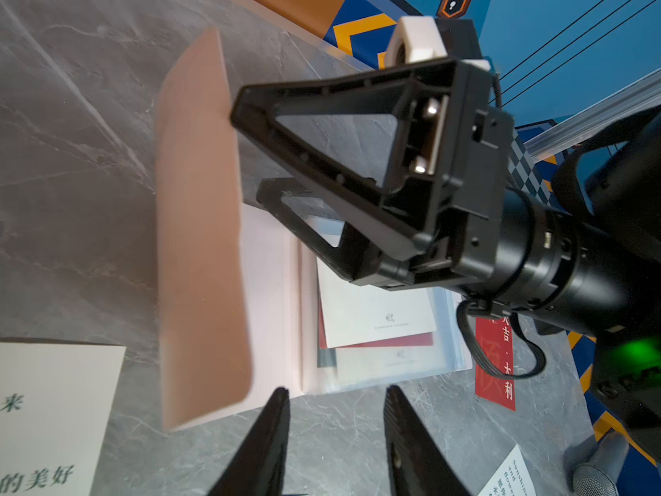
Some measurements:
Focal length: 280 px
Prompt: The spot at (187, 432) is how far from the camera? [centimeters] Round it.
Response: Around 19 cm.

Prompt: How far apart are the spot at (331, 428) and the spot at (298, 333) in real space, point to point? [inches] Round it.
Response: Straight line: 3 in.

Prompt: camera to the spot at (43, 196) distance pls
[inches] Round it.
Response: Its depth is about 7 in.

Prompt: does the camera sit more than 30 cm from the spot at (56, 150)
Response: No.

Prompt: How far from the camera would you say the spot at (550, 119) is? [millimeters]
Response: Its depth is about 608 mm.

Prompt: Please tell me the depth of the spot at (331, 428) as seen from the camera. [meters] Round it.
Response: I'd estimate 0.24 m.

